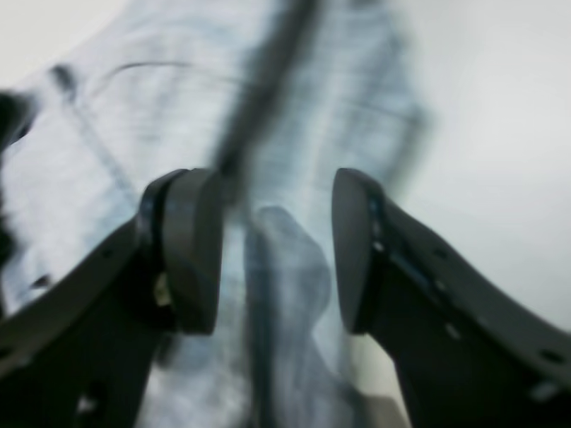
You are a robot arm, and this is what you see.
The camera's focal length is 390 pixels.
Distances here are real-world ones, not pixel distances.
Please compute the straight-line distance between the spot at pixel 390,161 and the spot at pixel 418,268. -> I'd say 4.6 centimeters.
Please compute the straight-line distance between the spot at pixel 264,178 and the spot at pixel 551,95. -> I'd say 7.8 centimeters.
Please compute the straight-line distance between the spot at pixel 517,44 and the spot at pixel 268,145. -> I'd say 7.1 centimeters.
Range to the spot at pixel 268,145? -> 12.2 centimeters.
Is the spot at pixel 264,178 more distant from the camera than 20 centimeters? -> No
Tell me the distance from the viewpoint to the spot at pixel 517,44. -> I'd say 9.3 centimeters.
